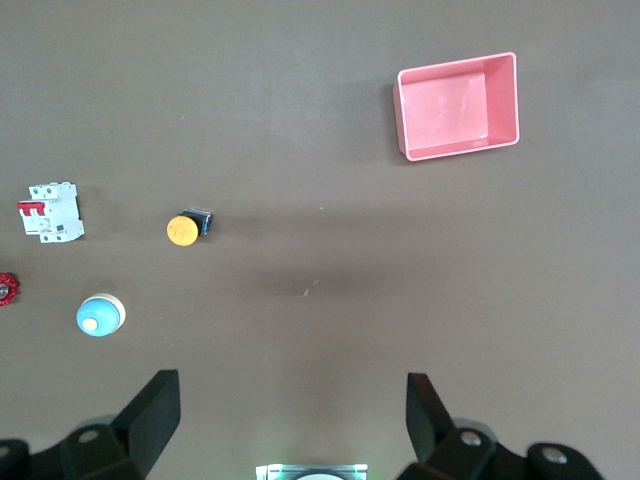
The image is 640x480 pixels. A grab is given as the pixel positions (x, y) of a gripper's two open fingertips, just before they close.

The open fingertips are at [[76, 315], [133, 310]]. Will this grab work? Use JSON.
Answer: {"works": true}

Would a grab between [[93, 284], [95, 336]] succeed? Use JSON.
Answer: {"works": true}

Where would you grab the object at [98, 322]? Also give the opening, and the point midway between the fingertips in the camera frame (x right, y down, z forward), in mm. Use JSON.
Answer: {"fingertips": [[84, 292], [123, 331]], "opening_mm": 82, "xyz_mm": [-333, 108, 587]}

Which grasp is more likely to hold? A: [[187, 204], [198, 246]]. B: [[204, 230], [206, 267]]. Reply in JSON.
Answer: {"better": "A", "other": "finger_hits_object"}

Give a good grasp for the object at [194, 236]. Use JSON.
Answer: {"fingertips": [[175, 208], [202, 244]]}

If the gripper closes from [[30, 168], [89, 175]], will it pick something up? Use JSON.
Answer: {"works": false, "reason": "misses"}

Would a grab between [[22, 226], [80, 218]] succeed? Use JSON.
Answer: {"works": true}

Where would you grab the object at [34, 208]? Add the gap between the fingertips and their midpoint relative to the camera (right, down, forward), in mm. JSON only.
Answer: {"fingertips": [[44, 181], [57, 244]], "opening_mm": 87, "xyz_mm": [-370, -38, 522]}

